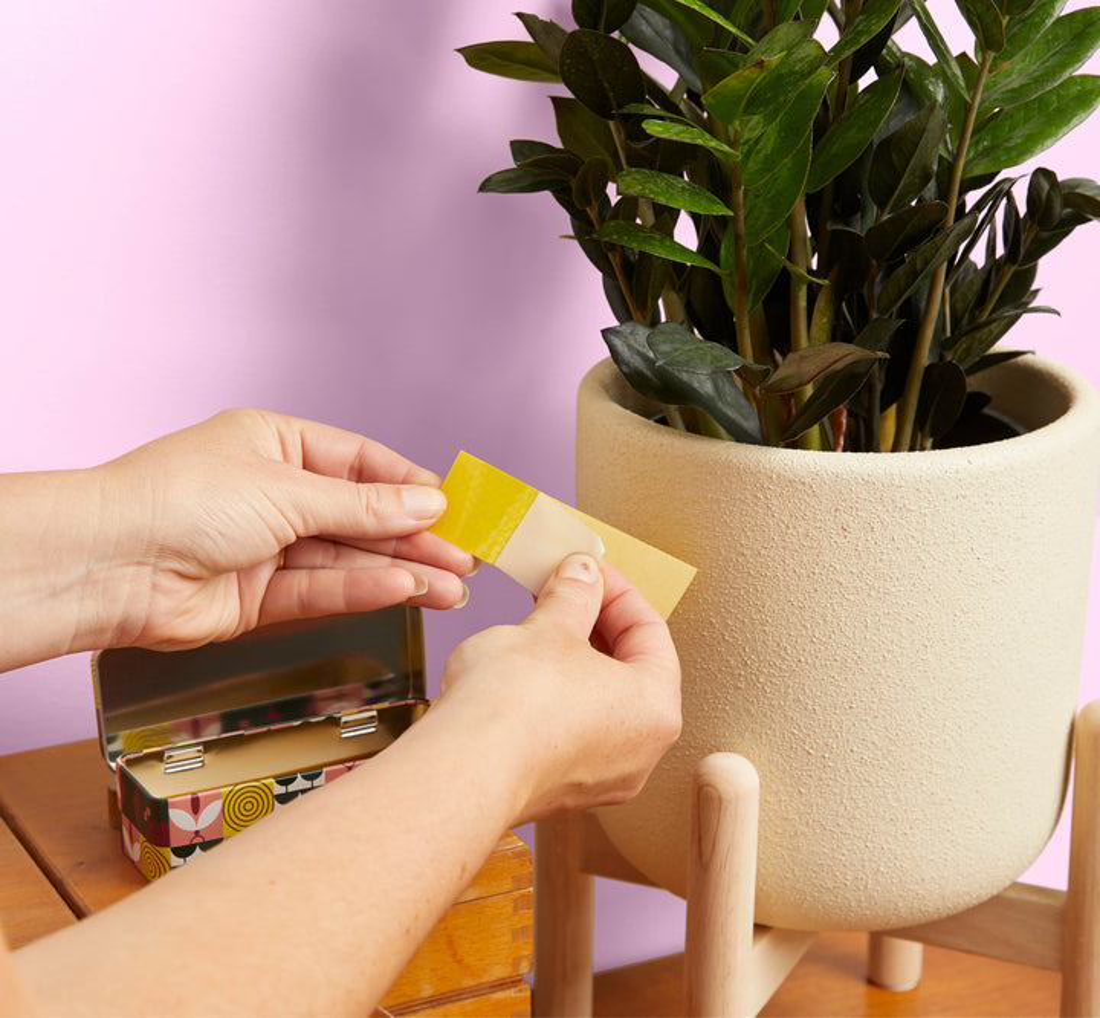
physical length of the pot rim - 22.0 centimeters.
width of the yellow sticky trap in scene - 4.0 centimeters.
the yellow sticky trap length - 11.5 centimeters.
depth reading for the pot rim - 80.7 centimeters.
